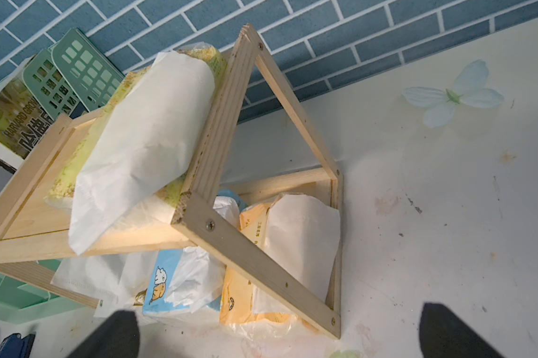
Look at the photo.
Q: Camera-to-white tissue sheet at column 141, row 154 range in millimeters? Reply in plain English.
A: About 172 mm.
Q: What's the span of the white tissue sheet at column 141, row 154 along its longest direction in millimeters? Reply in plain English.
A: 128 mm, roughly.
